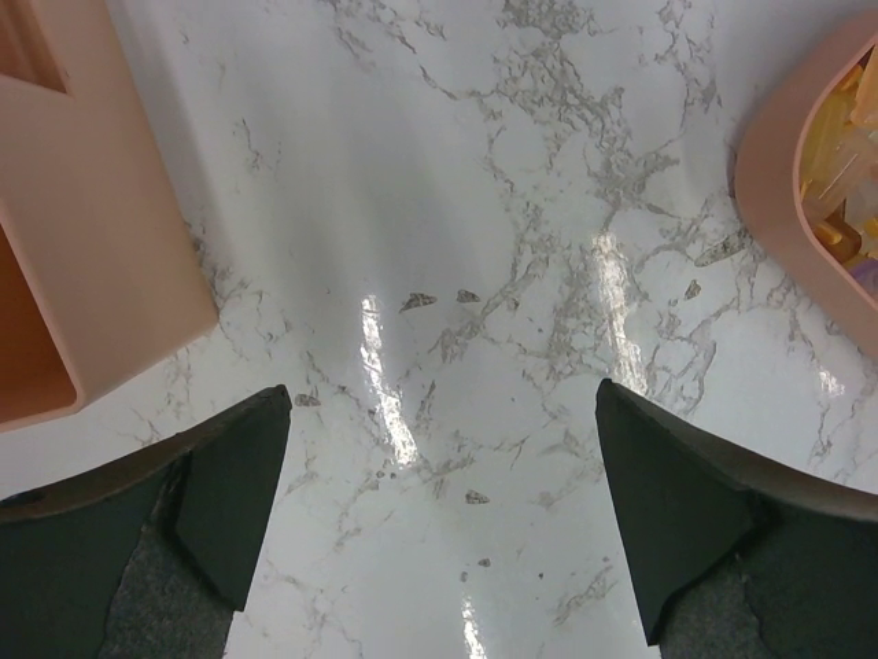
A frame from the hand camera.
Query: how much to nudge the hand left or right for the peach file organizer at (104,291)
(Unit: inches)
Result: 3.7 inches left
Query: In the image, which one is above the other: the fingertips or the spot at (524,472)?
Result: The fingertips
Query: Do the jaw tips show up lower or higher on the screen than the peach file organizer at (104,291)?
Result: Lower
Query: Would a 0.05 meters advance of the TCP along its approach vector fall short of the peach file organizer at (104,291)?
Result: No
